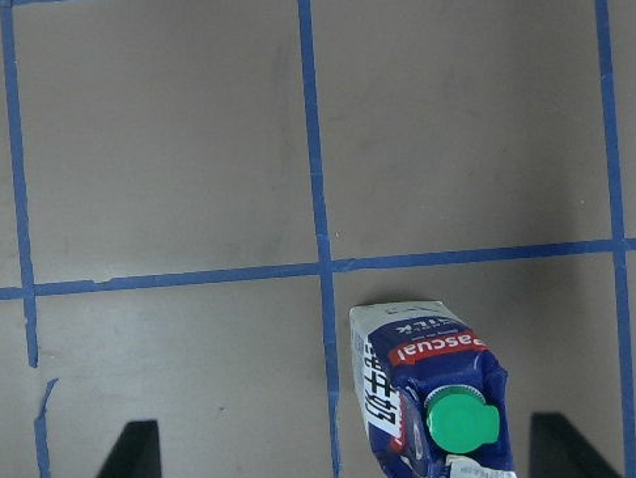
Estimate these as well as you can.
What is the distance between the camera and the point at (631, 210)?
49.7cm
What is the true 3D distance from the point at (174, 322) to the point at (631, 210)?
38.0cm
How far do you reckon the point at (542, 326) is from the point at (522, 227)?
8.2cm
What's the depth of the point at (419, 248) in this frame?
49.7cm
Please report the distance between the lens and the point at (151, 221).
49.1cm
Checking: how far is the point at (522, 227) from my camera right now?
49.7cm
